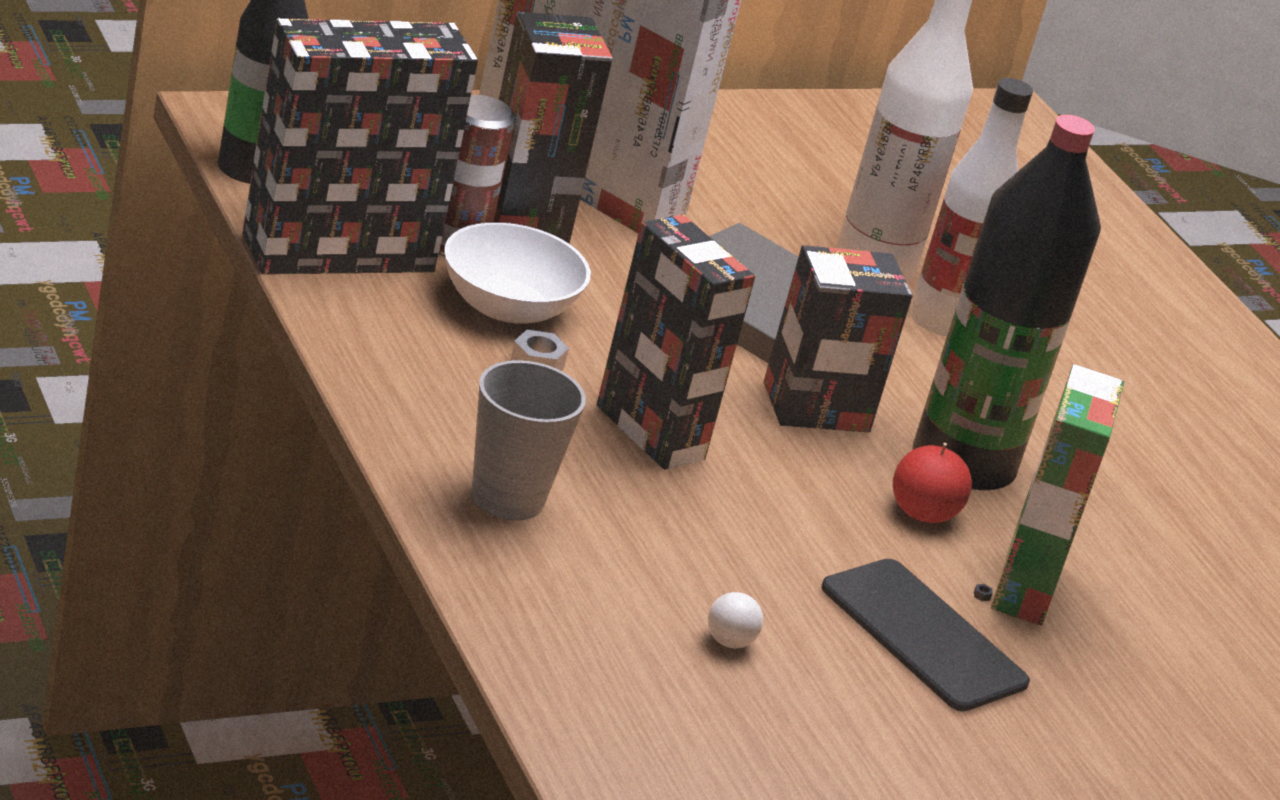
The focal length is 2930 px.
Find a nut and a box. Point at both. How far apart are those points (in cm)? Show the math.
Nut: at (540, 349), depth ≈ 236.9 cm
Box: at (837, 338), depth ≈ 232.5 cm
Difference in the image plane ≈ 23.7 cm
Depth difference = 236.9 - 232.5 = 4.4 cm
Distance = √(difference in the image plane² + depth difference²) = √(23.7² + 4.4²) = 24.1 cm
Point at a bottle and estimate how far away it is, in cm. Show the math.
Position in the image: (969, 207)
Opposite edges: (919, 324), (1022, 82)
Span in pixels = √((1022 - 919)² + (324 - 82)²) = 263 px
Actual span ≈ 23.6 cm
Distance from the camera = focal length × actual span / span in pixels = 2930 × 23.6 / 263 = 262.9 cm
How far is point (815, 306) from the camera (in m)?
2.304
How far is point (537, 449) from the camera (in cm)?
213.2
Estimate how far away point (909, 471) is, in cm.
226.6
